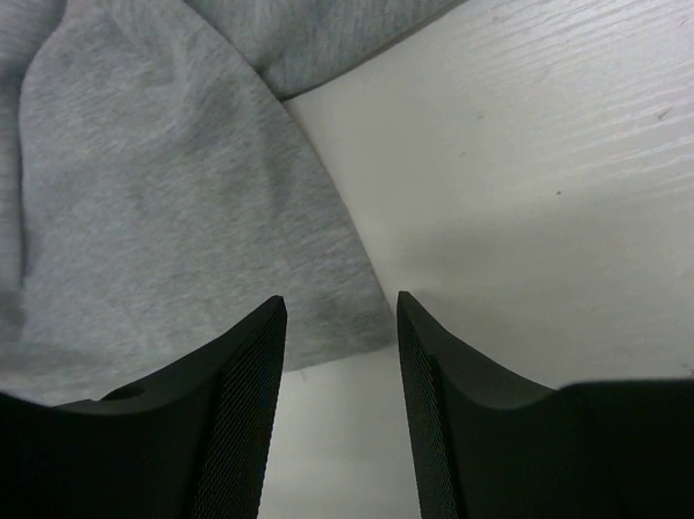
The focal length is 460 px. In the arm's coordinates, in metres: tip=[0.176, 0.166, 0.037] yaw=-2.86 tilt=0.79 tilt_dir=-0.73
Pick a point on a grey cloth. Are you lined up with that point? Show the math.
Grey cloth: pixel (158, 199)
Where the gripper would land, going straight down: (370, 285)
Error right in the picture ≈ -0.104 m
Error up in the picture ≈ 0.028 m
Picture right, in the arm's axes = (cos(yaw), sin(yaw)) = (cos(-2.86), sin(-2.86)) = (-0.961, -0.278)
Picture up, in the arm's axes = (-sin(yaw), cos(yaw)) = (0.278, -0.961)
Move = error right × picture right + error up × picture up = -0.104 × (-0.961, -0.278) + 0.028 × (0.278, -0.961) = (0.108, 0.002) m
Goal = tip + move = (0.176, 0.166) + (0.108, 0.002) = (0.284, 0.168) m
Length of the move = √(0.108² + 0.002²) = 0.108 m
Lined up (within 0.02 m)? 0.108 ≥ 0.02, so no
